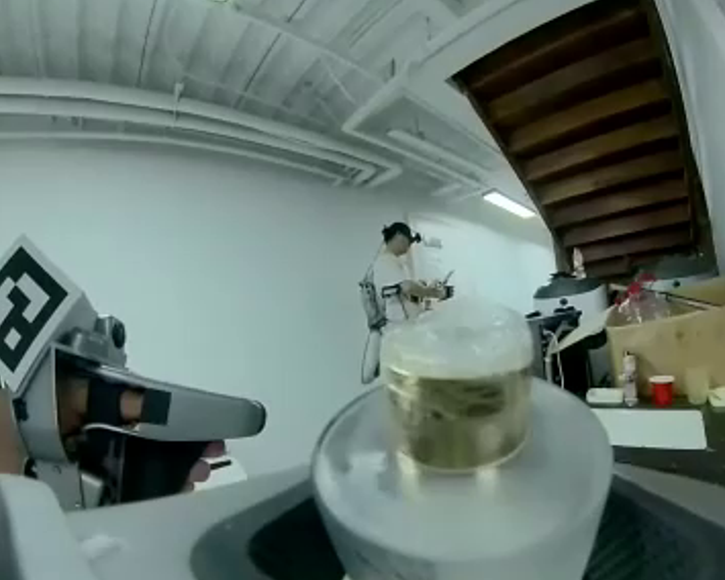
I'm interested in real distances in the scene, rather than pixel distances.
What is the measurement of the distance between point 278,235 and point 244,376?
3.571ft

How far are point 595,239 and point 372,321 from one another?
2134mm

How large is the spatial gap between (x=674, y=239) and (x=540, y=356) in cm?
217.8

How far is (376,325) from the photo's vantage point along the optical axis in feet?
7.686

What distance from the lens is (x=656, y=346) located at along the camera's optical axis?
65.3cm

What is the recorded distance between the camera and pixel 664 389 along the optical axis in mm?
574

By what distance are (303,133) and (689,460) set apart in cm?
257.1

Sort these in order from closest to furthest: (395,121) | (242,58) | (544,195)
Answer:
(242,58), (544,195), (395,121)

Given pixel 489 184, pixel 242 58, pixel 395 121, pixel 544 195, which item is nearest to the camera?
pixel 242 58

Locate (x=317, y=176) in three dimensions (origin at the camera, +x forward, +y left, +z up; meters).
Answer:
(2.808, 0.430, 1.007)

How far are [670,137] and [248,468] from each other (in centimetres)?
372.0

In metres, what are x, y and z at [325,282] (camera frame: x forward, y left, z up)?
(2.703, 0.311, 0.061)

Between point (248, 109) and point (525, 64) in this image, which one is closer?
point (525, 64)

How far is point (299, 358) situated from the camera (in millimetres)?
2470

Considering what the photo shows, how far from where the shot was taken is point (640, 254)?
2083 millimetres

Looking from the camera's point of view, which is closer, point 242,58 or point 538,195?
point 242,58

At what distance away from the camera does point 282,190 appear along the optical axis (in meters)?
2.613

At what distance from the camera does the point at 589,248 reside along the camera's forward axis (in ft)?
8.081

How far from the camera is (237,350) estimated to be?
2.247 metres

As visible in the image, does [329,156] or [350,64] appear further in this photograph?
[329,156]

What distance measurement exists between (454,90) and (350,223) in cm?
147.9

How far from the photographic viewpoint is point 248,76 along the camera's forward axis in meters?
1.949

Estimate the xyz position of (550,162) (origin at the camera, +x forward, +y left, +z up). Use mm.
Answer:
(1975, -1369, 1024)
